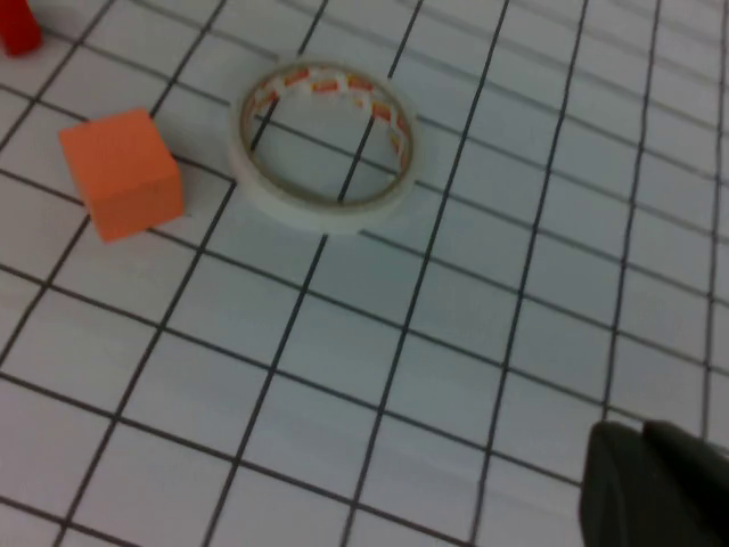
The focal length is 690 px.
Please report the distance between the lens and the spot at 581,374.
Answer:
Around 13.0 inches
distance from the spot at 117,262 to the spot at 222,49?
Answer:
Around 5.5 inches
From this vantage point, how far off is the spot at 664,486?
Answer:
Around 3.5 inches
Give me the range from the camera to the spot at 581,171.
Answer:
Around 15.4 inches
Give me the direct distance from the spot at 726,104 to the spot at 664,486.
Answer:
Around 16.9 inches
Which is nearer in depth, the spot at 222,49 or the spot at 656,479?
Answer:
The spot at 656,479
what's the gap in depth from the spot at 117,262 to the spot at 726,104
Answer:
Around 5.7 inches
Please determine how far apart the spot at 656,479 and the spot at 581,171 are.
Answer:
Around 12.7 inches
